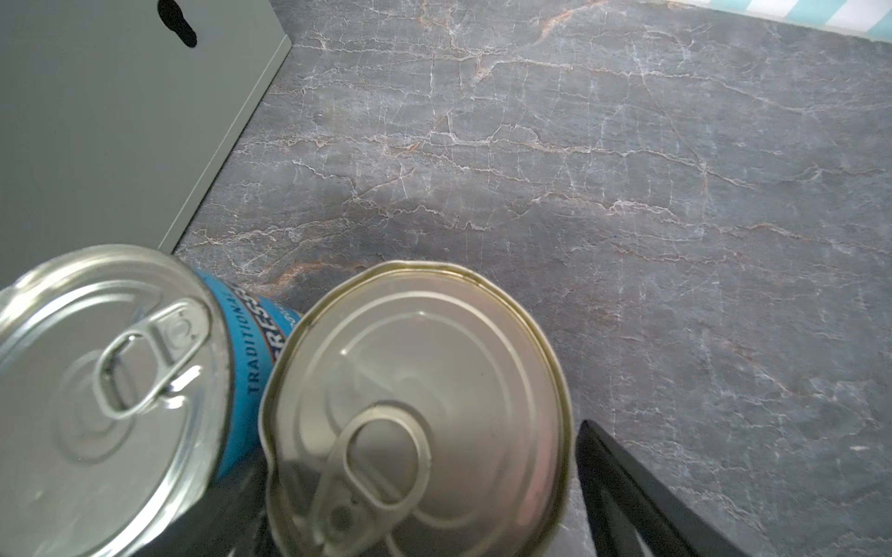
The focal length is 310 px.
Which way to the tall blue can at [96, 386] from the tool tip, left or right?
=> That's left.
